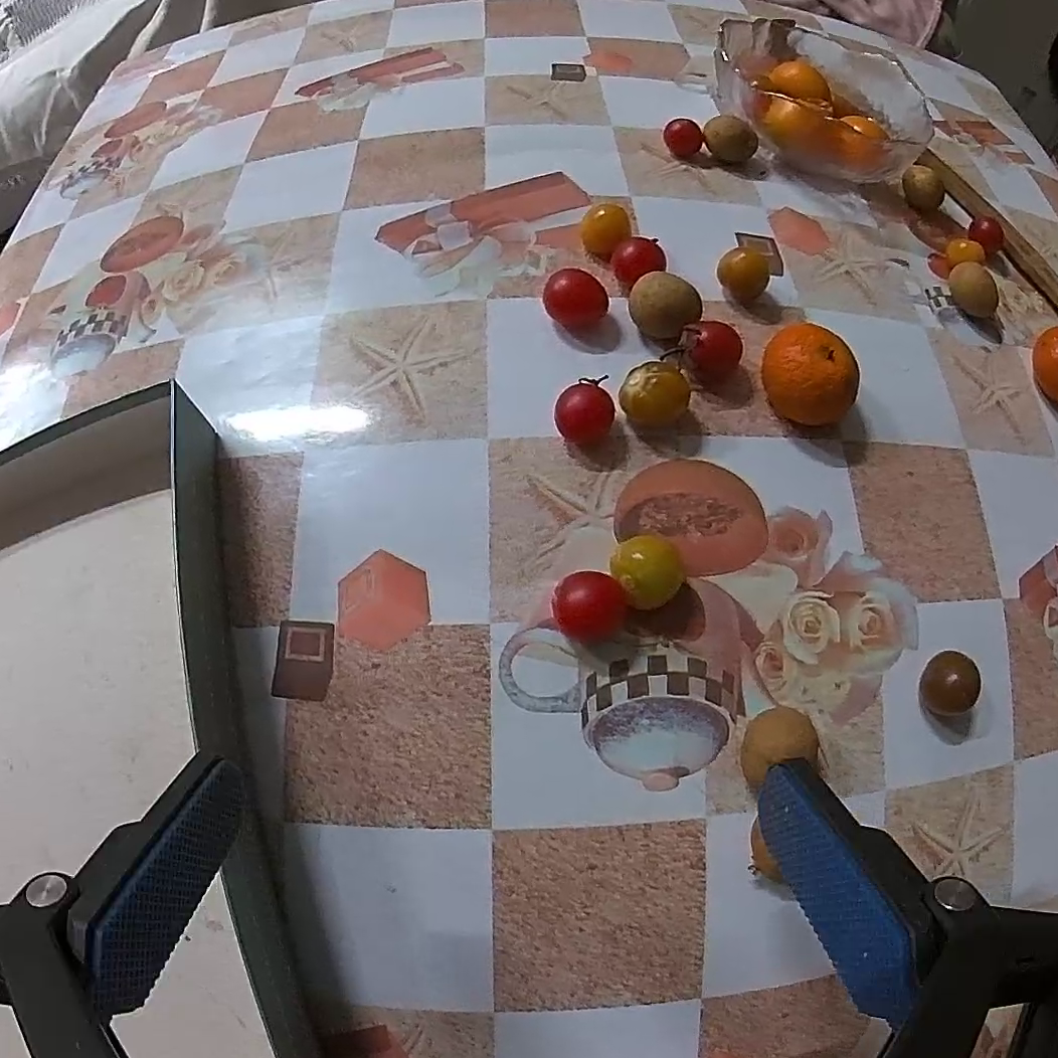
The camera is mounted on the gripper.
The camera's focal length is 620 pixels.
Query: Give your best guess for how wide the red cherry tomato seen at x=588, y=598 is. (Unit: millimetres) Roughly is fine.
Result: about 22 millimetres
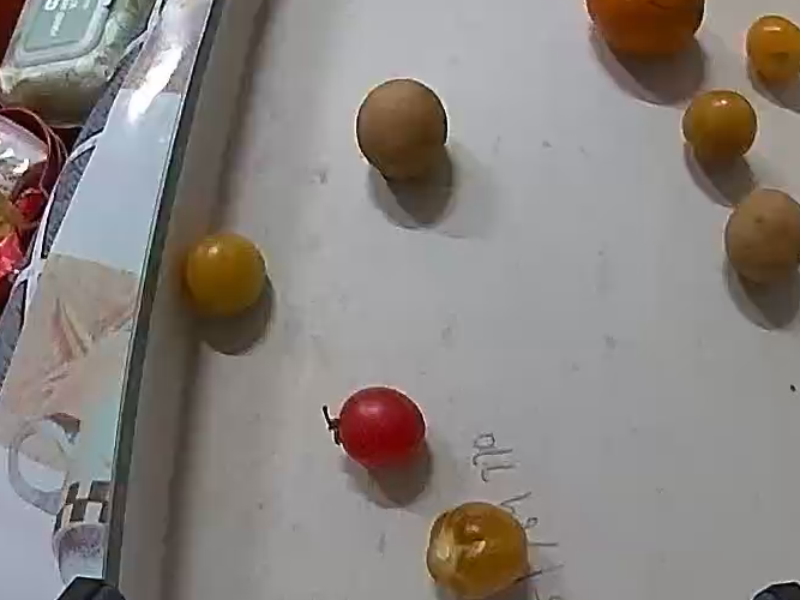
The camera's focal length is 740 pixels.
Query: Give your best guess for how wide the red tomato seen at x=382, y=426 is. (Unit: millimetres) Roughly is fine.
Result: about 19 millimetres
